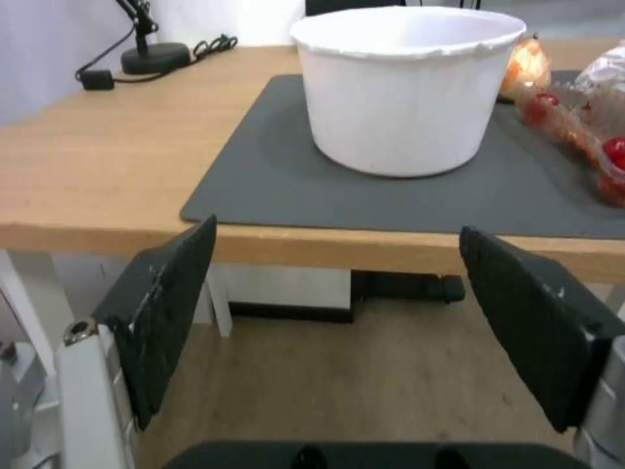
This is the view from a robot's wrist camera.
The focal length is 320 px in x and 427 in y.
The point at (420, 354) sits 1107 millimeters from the camera.
The distance between the lens and the point at (471, 410) is 968 millimeters.
The distance from the camera to the point at (104, 238) comes out to 300 millimeters.
